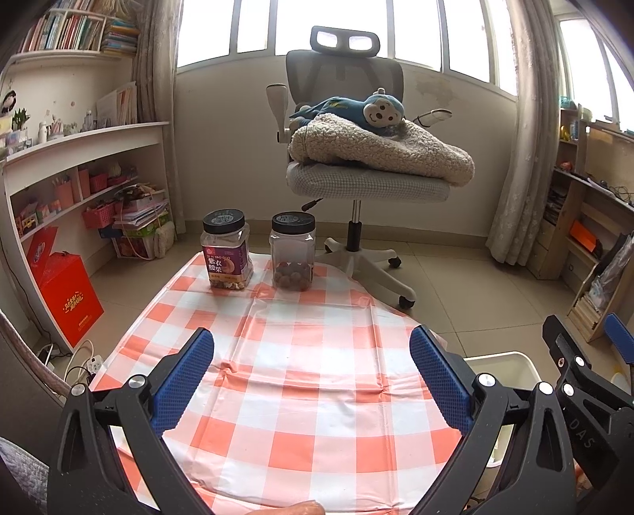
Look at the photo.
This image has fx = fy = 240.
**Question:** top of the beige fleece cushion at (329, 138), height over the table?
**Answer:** 0.366 m

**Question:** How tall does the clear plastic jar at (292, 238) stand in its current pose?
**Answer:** 0.154 m

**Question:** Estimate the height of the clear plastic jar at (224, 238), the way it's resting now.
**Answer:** 0.163 m

